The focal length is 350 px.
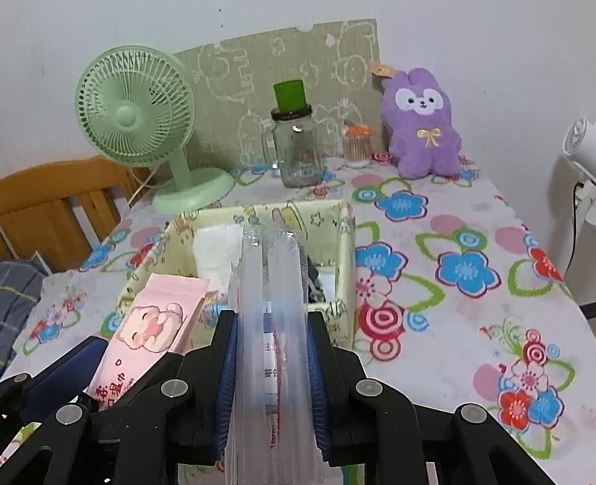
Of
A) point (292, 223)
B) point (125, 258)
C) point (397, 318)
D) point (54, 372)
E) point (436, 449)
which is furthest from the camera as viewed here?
point (125, 258)

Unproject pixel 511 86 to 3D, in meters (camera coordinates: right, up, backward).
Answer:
(0.475, 0.333, -0.595)

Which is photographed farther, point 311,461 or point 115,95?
point 115,95

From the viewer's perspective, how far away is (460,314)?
12.68 inches

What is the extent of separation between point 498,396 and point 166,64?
0.580 metres

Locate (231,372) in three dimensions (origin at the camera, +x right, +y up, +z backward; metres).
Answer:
(-0.018, -0.037, -0.091)

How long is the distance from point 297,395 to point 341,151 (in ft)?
2.206

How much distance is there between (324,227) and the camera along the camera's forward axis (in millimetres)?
365

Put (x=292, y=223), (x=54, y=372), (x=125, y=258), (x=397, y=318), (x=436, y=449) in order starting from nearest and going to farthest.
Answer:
(x=436, y=449)
(x=54, y=372)
(x=397, y=318)
(x=292, y=223)
(x=125, y=258)

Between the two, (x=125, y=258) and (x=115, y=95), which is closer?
(x=115, y=95)

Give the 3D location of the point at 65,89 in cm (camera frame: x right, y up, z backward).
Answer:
(-56.5, 37.6, -64.5)

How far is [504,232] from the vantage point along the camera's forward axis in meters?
0.417

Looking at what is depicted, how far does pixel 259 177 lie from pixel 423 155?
12.86 inches

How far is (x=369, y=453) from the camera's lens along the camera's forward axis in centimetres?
6.7

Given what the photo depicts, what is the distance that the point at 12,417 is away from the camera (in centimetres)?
8.6

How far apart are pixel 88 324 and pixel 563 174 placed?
1052 mm

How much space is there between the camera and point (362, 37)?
0.581m

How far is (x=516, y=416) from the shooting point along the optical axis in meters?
0.217

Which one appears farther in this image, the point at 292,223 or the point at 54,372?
the point at 292,223

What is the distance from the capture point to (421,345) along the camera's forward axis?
0.994 feet

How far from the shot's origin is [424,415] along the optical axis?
73 millimetres

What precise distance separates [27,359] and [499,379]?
548 mm

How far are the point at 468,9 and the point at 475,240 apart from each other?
1.600 ft
